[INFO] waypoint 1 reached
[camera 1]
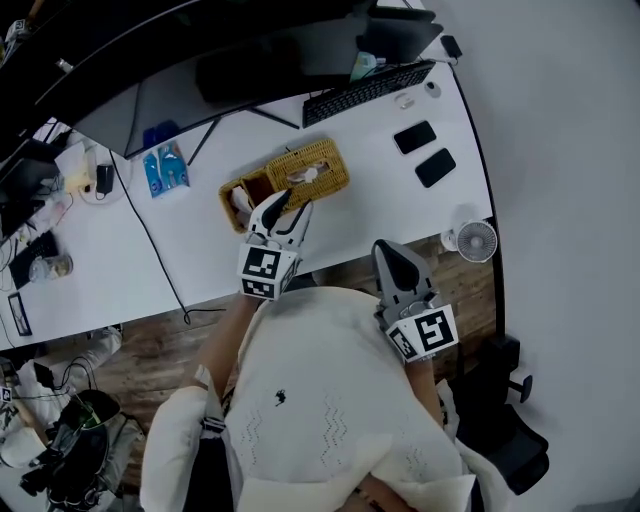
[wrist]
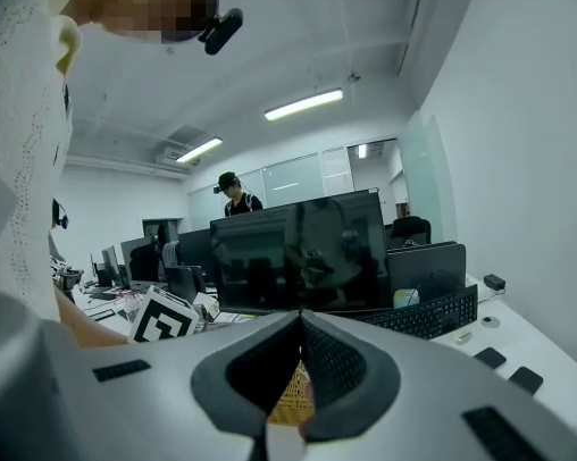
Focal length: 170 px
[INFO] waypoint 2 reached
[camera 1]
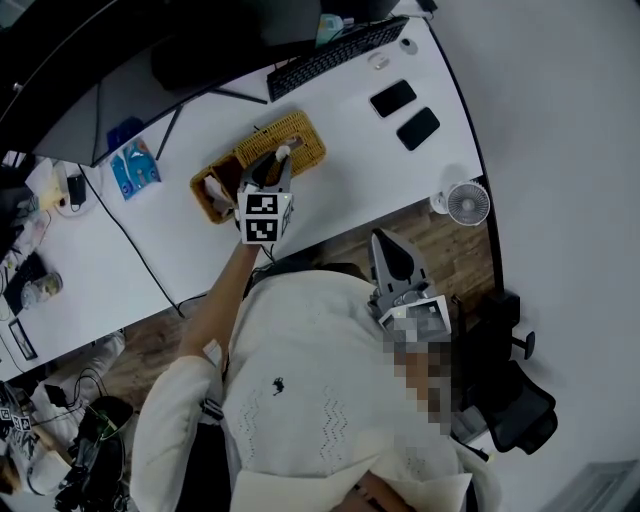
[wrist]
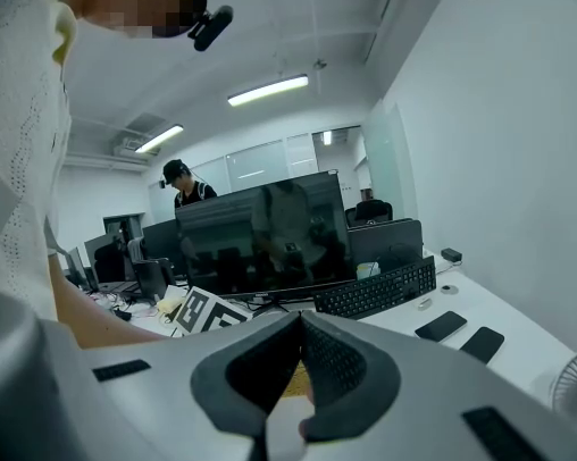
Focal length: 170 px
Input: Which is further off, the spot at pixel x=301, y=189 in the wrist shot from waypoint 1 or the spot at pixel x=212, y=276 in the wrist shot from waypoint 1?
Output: spot at pixel x=301, y=189 in the wrist shot from waypoint 1
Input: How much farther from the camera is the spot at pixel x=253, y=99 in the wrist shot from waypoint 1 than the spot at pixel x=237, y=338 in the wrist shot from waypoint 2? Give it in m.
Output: 2.52
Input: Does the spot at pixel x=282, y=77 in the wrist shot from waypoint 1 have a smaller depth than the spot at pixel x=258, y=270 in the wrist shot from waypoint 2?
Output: No.
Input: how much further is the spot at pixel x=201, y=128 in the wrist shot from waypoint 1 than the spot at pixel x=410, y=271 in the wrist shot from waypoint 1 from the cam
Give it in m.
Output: 2.63
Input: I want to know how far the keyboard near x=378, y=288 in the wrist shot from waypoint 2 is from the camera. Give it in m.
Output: 0.47
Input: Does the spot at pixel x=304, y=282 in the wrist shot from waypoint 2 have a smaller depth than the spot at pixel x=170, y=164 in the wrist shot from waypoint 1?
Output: Yes.
